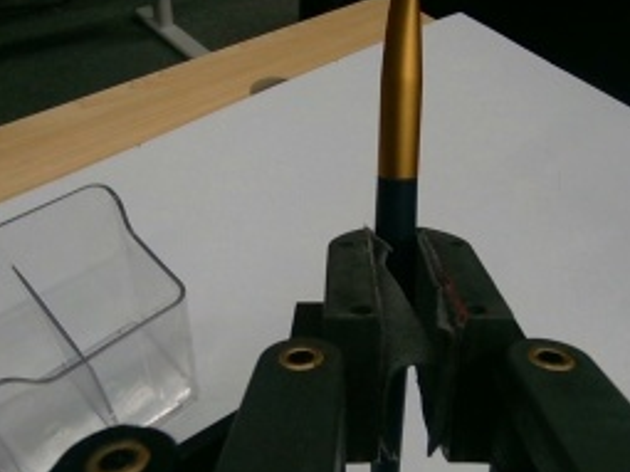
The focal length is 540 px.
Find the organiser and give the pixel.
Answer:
(3, 371)

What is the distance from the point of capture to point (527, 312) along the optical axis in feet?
1.069

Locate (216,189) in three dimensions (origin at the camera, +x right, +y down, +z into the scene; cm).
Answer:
(-6.7, -3.2, 37.1)

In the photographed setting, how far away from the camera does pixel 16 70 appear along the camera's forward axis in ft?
5.208

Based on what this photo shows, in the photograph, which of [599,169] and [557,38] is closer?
[599,169]

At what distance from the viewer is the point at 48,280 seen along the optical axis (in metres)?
0.230

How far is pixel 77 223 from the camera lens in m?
0.223

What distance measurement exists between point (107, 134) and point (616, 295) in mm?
389

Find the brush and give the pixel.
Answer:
[391,213]

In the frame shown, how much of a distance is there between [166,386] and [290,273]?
0.110 metres

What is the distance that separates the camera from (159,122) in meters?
0.445

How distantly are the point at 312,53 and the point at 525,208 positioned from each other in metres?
0.271

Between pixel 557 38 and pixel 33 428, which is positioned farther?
pixel 557 38

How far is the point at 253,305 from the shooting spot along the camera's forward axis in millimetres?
311

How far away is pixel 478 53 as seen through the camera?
534 millimetres

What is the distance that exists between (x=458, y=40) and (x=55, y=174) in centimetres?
39.6

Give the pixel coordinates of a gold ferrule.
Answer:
(401,90)

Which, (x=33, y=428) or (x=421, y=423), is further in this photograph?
(x=421, y=423)

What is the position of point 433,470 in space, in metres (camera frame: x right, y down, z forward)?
(0.058, 0.115, 0.257)

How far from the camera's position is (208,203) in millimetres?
361
